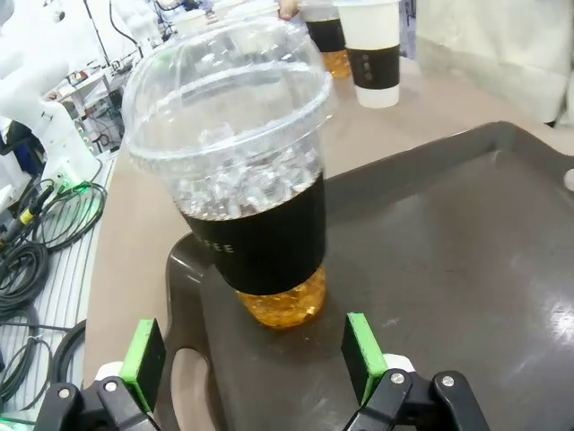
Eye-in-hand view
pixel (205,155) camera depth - 102mm
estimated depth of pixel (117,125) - 2600mm
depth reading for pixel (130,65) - 2169mm
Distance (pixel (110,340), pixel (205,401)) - 114mm
